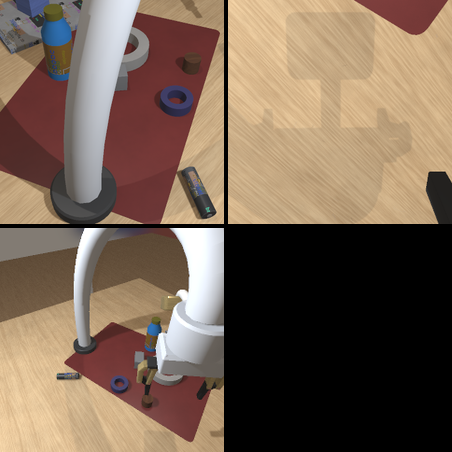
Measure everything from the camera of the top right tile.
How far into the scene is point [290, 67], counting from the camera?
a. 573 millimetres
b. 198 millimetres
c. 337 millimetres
c
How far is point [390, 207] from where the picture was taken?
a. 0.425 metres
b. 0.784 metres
a
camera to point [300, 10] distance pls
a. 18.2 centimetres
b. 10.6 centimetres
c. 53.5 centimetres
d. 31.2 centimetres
d
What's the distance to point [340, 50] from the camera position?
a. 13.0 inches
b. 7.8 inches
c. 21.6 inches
a
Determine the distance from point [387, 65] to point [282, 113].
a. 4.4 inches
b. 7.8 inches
a
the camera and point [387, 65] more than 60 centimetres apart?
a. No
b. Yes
a
